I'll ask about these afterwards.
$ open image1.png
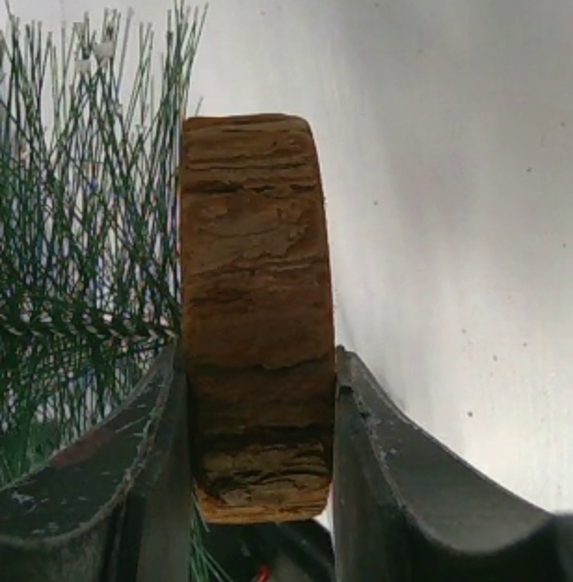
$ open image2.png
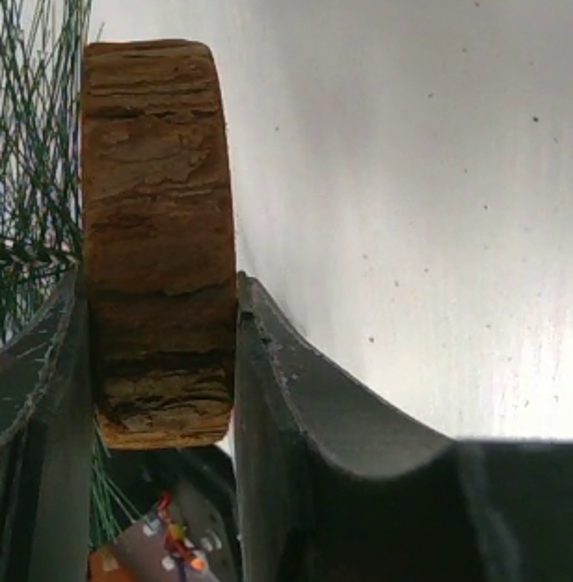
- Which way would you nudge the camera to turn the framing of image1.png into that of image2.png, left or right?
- Right
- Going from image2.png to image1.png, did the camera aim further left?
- Yes
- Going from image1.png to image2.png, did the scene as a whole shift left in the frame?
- Yes
